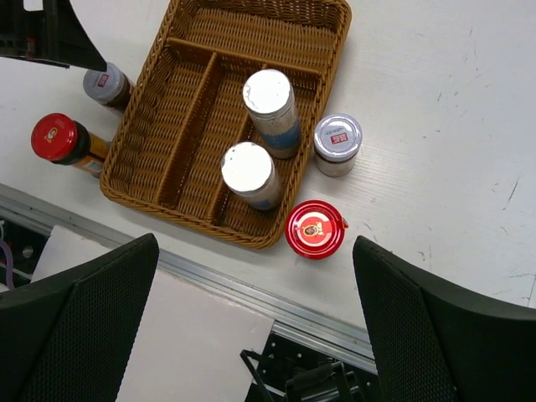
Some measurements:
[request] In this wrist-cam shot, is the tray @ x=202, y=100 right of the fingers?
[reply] no
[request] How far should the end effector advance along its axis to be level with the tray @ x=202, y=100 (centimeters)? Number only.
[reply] 37.0
